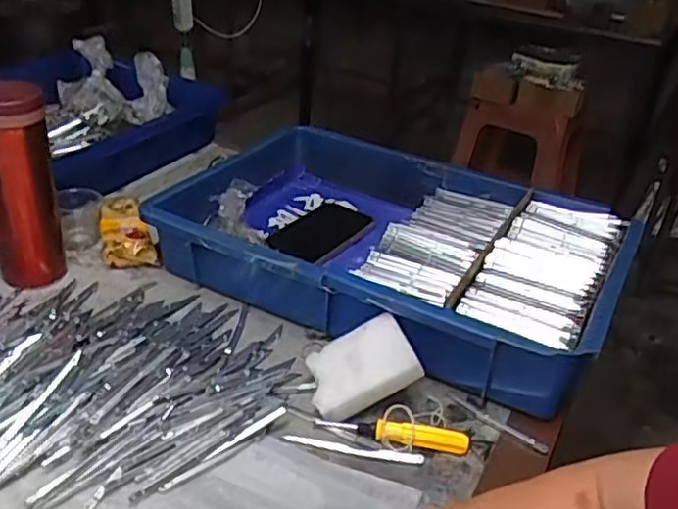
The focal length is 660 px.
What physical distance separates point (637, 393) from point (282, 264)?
1208 mm

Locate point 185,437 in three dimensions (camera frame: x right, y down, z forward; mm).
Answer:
(-109, 130, 472)

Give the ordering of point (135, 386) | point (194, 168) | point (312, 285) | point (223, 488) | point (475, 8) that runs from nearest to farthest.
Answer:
point (223, 488)
point (135, 386)
point (312, 285)
point (194, 168)
point (475, 8)

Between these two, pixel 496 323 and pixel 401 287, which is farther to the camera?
pixel 401 287

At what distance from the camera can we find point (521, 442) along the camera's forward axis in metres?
0.498

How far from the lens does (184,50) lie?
2082 millimetres

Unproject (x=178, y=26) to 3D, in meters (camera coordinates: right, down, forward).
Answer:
(-0.507, -0.722, 2.104)

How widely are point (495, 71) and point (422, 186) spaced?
938 mm

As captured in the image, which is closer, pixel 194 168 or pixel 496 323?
pixel 496 323

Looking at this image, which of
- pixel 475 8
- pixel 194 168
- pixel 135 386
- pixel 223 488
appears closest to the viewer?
pixel 223 488

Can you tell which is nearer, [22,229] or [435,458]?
[435,458]

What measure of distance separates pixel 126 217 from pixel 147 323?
15.8cm

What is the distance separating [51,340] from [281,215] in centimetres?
31.0

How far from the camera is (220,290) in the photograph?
64.1 cm

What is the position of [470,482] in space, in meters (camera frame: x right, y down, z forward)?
(0.093, 0.161, 0.469)

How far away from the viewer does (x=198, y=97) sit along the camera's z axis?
0.899 m

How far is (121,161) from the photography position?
81.1 centimetres

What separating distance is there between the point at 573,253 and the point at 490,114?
3.537 ft

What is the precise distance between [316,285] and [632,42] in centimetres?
125.0

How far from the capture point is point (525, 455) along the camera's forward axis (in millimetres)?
489

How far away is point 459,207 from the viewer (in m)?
0.711

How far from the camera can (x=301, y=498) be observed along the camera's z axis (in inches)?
17.64

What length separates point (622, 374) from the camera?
4.869 feet
